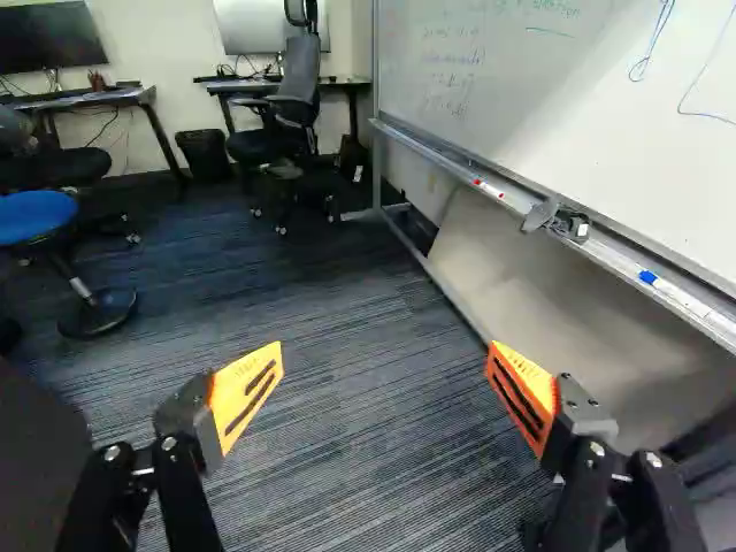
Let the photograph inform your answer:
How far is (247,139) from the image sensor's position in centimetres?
169.3

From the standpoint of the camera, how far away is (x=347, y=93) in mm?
2631

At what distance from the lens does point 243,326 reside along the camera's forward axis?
1.285 meters

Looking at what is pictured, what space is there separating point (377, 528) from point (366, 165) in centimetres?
264.2

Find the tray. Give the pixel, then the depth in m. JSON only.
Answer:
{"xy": [621, 259], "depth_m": 0.564}

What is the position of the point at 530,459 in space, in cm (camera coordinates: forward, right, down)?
(88.5, 49.6, 56.1)

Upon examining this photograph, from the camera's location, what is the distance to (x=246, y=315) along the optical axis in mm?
1333

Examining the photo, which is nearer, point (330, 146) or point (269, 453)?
point (269, 453)

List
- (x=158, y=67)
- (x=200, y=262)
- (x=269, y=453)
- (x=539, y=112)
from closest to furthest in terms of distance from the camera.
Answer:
(x=539, y=112) < (x=269, y=453) < (x=200, y=262) < (x=158, y=67)

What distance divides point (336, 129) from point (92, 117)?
2009 millimetres

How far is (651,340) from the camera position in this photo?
0.669 m

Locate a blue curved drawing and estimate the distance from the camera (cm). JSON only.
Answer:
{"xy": [641, 71], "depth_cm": 46.8}

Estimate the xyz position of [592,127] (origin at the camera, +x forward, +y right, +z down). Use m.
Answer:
(0.572, 0.454, -0.340)

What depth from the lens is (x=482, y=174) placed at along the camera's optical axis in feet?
3.011

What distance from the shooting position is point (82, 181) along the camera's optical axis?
1440 mm

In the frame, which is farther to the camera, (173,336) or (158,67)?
(158,67)

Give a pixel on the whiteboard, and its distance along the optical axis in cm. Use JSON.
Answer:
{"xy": [562, 108], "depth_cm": 61.9}

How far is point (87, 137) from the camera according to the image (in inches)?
85.83

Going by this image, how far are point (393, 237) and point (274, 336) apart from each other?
1021 millimetres

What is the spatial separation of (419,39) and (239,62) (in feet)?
6.413
